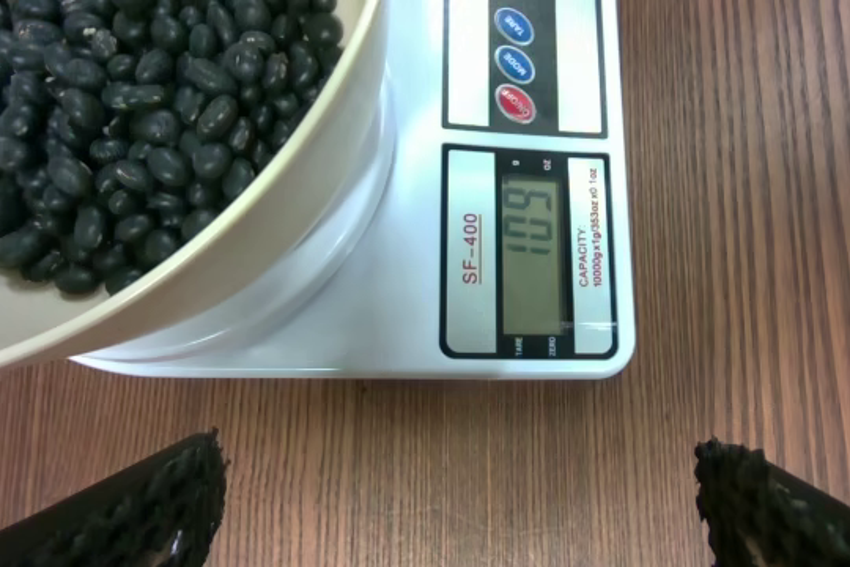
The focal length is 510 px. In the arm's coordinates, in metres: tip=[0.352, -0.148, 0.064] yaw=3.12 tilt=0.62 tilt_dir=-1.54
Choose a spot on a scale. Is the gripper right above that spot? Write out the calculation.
Scale: pixel (457, 277)
Going straight down, the gripper lands at: (477, 422)
Error right in the image ≈ -0.006 m
Error up in the image ≈ 0.045 m
Image right, in the arm's axes = (cos(yaw), sin(yaw)) = (cos(3.12), sin(3.12)) = (-1.000, 0.022)
Image up, in the arm's axes = (-sin(yaw), cos(yaw)) = (-0.022, -1.000)
Move = error right * image right + error up * image up = -0.006 * (-1.000, 0.022) + 0.045 * (-0.022, -1.000) = (0.005, -0.045) m
Target = tip + move = (0.352, -0.148) + (0.005, -0.045) = (0.357, -0.193) m
Distance to move = sqrt(0.005^2 + (-0.045)^2) = 0.045 m
Lined up (within 0.02 m)? 0.045 >= 0.02, so no
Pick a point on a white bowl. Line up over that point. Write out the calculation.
White bowl: pixel (22, 317)
Going straight down, the gripper lands at: (477, 422)
Error right in the image ≈ -0.112 m
Error up in the image ≈ 0.029 m
Image right, in the arm's axes = (cos(yaw), sin(yaw)) = (cos(3.12), sin(3.12)) = (-1.000, 0.022)
Image up, in the arm's axes = (-sin(yaw), cos(yaw)) = (-0.022, -1.000)
Move = error right * image right + error up * image up = -0.112 * (-1.000, 0.022) + 0.029 * (-0.022, -1.000) = (0.111, -0.031) m
Target = tip + move = (0.352, -0.148) + (0.111, -0.031) = (0.463, -0.179) m
Distance to move = sqrt(0.111^2 + (-0.031)^2) = 0.115 m
Lined up already (within 0.02 m)? 0.115 >= 0.02, so no
